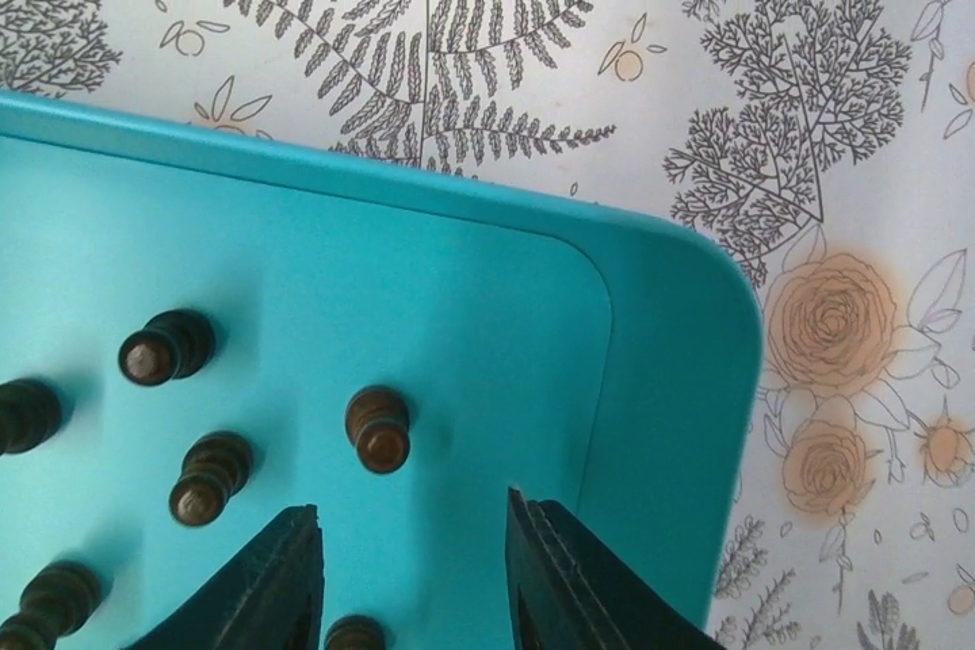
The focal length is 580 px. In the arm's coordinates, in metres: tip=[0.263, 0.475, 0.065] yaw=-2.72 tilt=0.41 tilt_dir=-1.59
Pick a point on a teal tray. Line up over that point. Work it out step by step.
Teal tray: pixel (48, 217)
Spot straight below the gripper: (406, 485)
Offset right in the picture ≈ -0.076 m
Offset up in the picture ≈ 0.058 m
Picture right, in the arm's axes = (cos(yaw), sin(yaw)) = (cos(-2.72), sin(-2.72)) = (-0.912, -0.409)
Picture up, in the arm's axes = (-sin(yaw), cos(yaw)) = (0.409, -0.912)
Move = offset right × picture right + offset up × picture up = -0.076 × (-0.912, -0.409) + 0.058 × (0.409, -0.912) = (0.093, -0.022) m
Goal = tip + move = (0.263, 0.475) + (0.093, -0.022) = (0.356, 0.453) m
Distance to move = √(0.093² + (-0.022)²) = 0.096 m
Already lined up (within 0.02 m)? 0.096 ≥ 0.02, so no
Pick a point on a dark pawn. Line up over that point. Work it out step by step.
Dark pawn: pixel (12, 420)
Spot straight below the gripper: (406, 485)
Offset right in the picture ≈ -0.080 m
Offset up in the picture ≈ 0.015 m
Picture right, in the arm's axes = (cos(yaw), sin(yaw)) = (cos(-2.72), sin(-2.72)) = (-0.912, -0.409)
Picture up, in the arm's axes = (-sin(yaw), cos(yaw)) = (0.409, -0.912)
Move = offset right × picture right + offset up × picture up = -0.080 × (-0.912, -0.409) + 0.015 × (0.409, -0.912) = (0.079, 0.019) m
Goal = tip + move = (0.263, 0.475) + (0.079, 0.019) = (0.342, 0.494) m
Distance to move = √(0.079² + 0.019²) = 0.081 m
Already lined up (within 0.02 m)? 0.081 ≥ 0.02, so no
